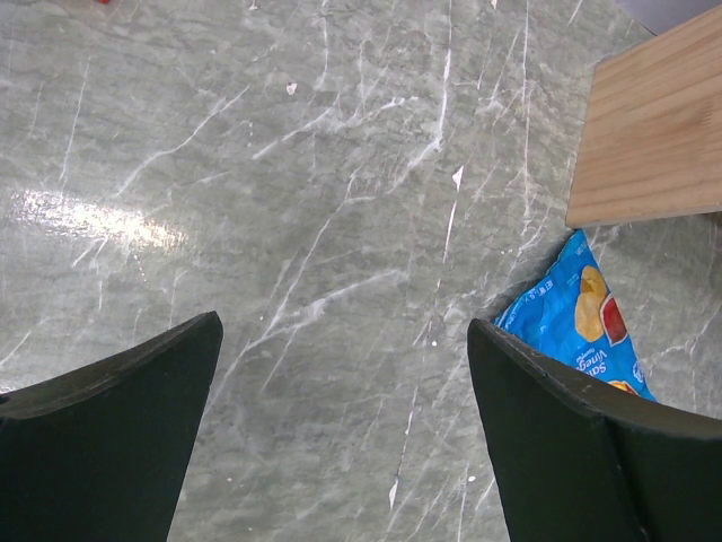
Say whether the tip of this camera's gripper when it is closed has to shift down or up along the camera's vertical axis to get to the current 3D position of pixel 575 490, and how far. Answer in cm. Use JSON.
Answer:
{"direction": "down", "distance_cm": 2.0}

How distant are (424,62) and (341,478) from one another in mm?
385

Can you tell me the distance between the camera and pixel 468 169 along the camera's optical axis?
436 mm

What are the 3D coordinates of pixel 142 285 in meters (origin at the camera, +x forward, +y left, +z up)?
(0.315, 0.156, -0.008)

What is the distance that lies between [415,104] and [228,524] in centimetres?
39.1

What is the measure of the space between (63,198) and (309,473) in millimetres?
277

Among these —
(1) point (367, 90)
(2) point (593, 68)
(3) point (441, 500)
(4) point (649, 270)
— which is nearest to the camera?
(1) point (367, 90)

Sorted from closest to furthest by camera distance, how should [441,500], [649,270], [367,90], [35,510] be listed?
[35,510], [367,90], [441,500], [649,270]

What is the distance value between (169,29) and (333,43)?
13.1cm

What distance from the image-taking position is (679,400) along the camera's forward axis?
1.880 ft

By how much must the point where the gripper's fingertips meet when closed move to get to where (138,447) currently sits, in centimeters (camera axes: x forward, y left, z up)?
(-5.3, 4.3, -2.1)

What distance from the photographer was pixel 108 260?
0.31 meters

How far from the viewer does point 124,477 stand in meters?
0.09

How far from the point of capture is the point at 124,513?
0.09 m

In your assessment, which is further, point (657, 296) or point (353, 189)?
point (657, 296)

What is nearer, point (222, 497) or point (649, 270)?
point (222, 497)

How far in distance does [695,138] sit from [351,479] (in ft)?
1.39

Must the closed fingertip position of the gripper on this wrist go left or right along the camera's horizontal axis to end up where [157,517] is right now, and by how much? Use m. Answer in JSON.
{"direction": "left", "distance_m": 0.043}

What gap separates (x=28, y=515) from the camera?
6.8 centimetres

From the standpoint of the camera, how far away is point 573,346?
442 millimetres

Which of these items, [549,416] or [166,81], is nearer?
[549,416]

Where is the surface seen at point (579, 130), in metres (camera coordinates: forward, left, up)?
(0.503, -0.252, 0.164)

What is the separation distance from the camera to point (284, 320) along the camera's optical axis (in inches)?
14.09

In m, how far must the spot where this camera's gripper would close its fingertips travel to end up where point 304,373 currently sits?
0.23

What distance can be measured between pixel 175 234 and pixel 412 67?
262 mm

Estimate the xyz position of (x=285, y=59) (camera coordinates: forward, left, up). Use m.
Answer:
(0.361, 0.060, 0.176)

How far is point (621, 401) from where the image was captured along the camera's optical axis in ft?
0.26
